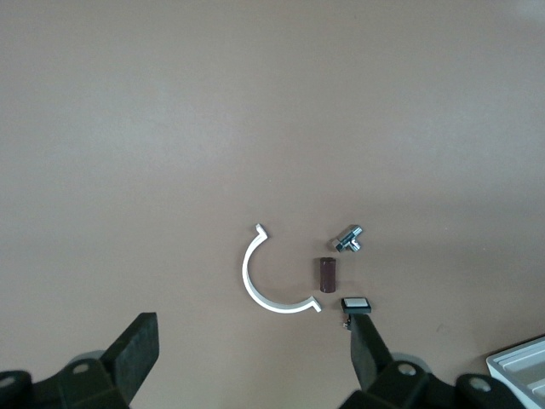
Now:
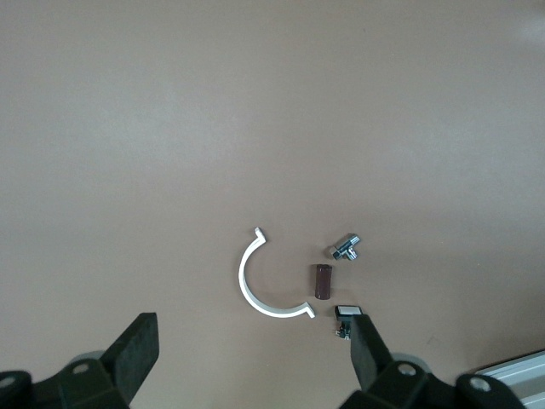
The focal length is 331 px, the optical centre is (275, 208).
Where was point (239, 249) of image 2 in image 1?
[241, 246]
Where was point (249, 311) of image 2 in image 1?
[254, 308]
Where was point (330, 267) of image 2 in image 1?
[334, 260]
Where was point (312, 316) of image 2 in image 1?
[319, 310]
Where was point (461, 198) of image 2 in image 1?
[463, 182]
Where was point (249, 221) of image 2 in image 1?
[249, 217]
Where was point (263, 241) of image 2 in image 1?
[265, 237]
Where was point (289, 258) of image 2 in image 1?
[292, 253]
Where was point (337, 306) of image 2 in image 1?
[343, 298]
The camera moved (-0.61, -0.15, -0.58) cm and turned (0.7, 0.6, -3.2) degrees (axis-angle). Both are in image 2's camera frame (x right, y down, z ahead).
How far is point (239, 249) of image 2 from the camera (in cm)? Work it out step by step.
In image 1: (241, 246)
Lens distortion: small
Without the rotation = (241, 246) rotated by (-0.7, -0.6, 3.2) degrees = (235, 248)
Disparity in x = 235 − 239 = -4 px, too small to triangulate
Depth by eye ≈ 63.1 cm
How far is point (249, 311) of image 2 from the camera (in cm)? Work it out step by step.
In image 1: (254, 308)
Lens distortion: small
Without the rotation = (254, 308) rotated by (-0.7, -0.6, 3.2) degrees = (245, 311)
Disparity in x = 245 − 249 = -4 px, too small to triangulate
Depth by eye ≈ 64.6 cm
